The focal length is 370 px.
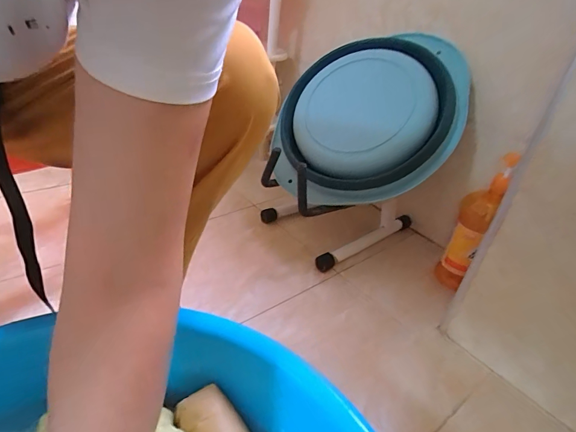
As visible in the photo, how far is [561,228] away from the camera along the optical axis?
483 mm

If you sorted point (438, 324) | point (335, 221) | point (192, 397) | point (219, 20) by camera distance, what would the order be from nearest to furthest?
point (219, 20), point (192, 397), point (438, 324), point (335, 221)

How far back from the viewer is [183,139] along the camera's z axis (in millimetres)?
223

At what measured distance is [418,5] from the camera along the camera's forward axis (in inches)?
28.51

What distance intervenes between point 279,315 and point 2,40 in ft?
1.783

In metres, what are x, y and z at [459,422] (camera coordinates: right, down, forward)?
(0.239, 0.288, 0.515)

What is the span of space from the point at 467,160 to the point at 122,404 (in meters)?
0.730

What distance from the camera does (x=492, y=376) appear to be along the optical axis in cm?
57.4

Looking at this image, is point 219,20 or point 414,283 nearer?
point 219,20

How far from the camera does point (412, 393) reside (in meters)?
0.534

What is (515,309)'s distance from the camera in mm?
574

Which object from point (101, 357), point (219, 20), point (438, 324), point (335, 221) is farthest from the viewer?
point (335, 221)

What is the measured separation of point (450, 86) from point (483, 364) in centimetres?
47.5

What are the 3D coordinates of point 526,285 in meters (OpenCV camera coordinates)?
(0.353, 0.102, 0.547)

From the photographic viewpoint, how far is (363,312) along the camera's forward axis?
67.2cm

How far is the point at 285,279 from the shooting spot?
2.404ft

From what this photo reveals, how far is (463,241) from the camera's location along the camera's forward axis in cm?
68.0

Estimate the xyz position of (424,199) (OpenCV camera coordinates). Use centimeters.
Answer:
(32.0, -3.9, 86.8)

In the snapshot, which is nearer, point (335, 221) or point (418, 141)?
point (418, 141)

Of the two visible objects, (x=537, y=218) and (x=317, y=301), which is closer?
(x=537, y=218)

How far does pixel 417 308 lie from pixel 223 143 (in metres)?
0.529

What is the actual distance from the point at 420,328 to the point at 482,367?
0.107 metres

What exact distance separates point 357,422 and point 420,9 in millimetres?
739
